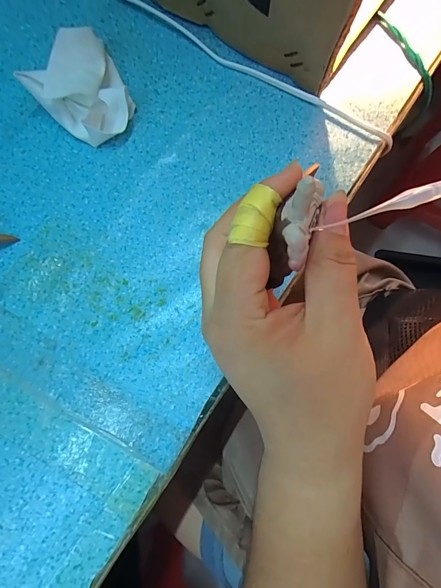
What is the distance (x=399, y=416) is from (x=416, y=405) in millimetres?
12

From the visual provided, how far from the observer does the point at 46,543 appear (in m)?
0.197

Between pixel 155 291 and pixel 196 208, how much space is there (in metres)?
0.071

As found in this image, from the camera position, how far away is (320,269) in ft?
0.429

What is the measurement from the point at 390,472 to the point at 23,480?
0.222 m

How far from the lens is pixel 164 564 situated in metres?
0.667

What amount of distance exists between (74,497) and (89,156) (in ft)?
0.791

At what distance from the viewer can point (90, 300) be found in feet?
0.746

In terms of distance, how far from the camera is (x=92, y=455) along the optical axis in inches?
8.17

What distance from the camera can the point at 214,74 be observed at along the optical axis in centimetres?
26.2

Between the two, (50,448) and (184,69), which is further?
(184,69)

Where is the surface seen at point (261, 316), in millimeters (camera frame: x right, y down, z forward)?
(16, 9, 123)

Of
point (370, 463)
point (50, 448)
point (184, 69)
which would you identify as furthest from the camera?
point (184, 69)

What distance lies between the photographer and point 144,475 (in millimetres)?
205

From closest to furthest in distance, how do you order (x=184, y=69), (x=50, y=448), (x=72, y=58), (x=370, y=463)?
(x=370, y=463) → (x=50, y=448) → (x=72, y=58) → (x=184, y=69)

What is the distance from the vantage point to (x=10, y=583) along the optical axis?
19.3cm

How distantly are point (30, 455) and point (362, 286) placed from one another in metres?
0.342

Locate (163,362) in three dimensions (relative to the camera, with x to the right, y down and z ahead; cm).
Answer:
(-3.9, 4.7, 21.9)

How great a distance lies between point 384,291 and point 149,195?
28.2 cm

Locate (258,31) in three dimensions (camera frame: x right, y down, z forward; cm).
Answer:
(2.8, -19.5, 23.6)

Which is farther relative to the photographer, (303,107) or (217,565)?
(217,565)

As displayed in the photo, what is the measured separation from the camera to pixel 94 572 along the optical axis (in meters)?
0.194

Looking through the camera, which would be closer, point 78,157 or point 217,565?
point 78,157
